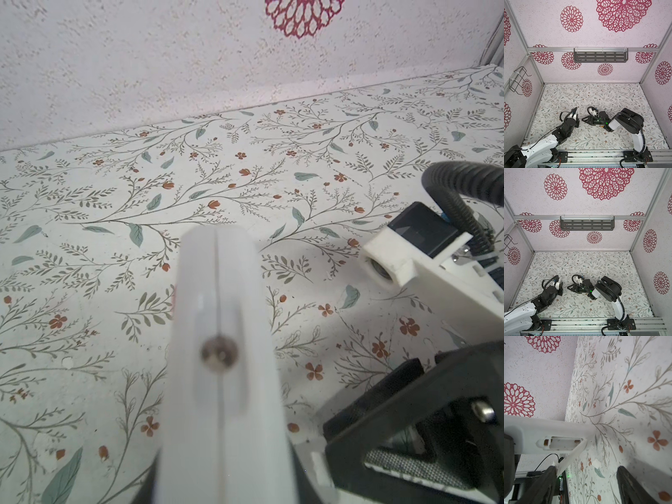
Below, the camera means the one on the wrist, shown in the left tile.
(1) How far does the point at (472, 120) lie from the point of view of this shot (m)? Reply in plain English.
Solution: The point at (472, 120) sits 0.485 m from the camera.
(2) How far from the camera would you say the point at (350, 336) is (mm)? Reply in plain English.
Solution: Looking through the camera, the point at (350, 336) is about 246 mm away.
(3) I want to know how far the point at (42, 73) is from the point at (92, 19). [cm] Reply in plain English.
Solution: The segment joining the point at (42, 73) and the point at (92, 19) has a length of 11.1 cm.
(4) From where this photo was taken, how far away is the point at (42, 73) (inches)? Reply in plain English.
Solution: The estimated depth of the point at (42, 73) from the camera is 16.2 in.
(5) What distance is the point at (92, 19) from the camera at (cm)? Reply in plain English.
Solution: Seen from the camera, the point at (92, 19) lies at a depth of 39.6 cm.
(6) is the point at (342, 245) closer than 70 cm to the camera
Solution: Yes.
